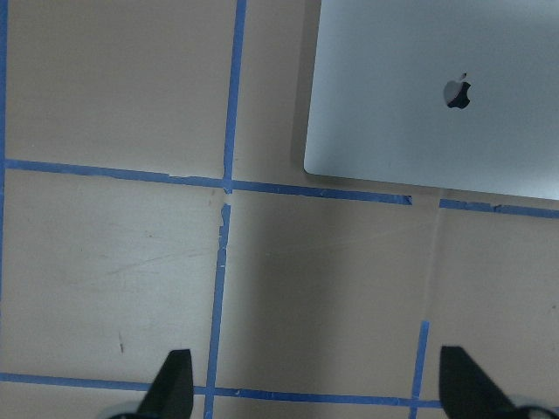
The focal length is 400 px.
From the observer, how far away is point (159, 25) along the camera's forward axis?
0.419 metres

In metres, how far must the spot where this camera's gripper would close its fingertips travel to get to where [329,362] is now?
0.335

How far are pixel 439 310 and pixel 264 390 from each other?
0.224m

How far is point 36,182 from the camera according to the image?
1.416 feet

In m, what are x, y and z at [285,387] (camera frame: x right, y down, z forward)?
(0.004, 0.205, 0.472)

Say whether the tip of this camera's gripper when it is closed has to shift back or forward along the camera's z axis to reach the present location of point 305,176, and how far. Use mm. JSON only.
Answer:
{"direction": "forward", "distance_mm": 284}

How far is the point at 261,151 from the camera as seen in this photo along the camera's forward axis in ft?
1.441

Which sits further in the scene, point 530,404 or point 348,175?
point 530,404

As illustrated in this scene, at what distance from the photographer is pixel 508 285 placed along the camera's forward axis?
0.471 m

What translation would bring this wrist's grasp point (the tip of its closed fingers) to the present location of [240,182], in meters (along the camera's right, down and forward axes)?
(-0.057, -0.088, 0.282)

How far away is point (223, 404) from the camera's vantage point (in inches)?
18.52

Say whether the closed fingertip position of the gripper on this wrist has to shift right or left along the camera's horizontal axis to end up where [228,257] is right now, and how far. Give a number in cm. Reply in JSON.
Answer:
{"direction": "left", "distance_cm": 7.2}

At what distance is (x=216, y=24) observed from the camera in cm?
42.2

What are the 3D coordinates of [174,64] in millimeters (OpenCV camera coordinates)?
(-113, -154, 424)

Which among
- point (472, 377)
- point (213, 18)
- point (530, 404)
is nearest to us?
point (472, 377)

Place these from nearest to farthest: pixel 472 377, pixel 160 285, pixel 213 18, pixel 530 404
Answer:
pixel 472 377 < pixel 213 18 < pixel 160 285 < pixel 530 404

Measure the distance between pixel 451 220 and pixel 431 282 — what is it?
0.074 m

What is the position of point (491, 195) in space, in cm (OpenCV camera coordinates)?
(23.7, -1.7, 45.7)

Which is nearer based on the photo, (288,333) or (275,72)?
(275,72)

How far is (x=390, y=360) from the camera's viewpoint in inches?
18.68

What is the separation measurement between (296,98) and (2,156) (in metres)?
0.318

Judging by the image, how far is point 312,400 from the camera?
1.559ft

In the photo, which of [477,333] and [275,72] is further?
[477,333]

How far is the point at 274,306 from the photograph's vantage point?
1.509 ft

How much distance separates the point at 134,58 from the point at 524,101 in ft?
1.372

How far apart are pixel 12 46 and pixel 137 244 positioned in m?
0.240

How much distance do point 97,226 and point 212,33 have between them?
0.240 meters
